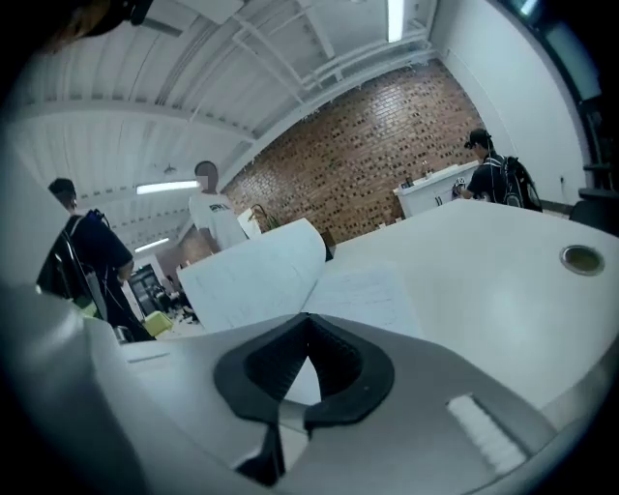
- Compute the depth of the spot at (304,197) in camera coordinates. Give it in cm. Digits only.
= 227.1
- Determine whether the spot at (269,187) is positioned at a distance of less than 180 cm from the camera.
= Nope.
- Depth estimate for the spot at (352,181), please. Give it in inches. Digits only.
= 75.9
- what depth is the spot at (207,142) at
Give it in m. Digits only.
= 1.823
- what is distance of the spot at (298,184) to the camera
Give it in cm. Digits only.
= 223.3
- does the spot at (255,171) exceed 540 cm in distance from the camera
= Nope.
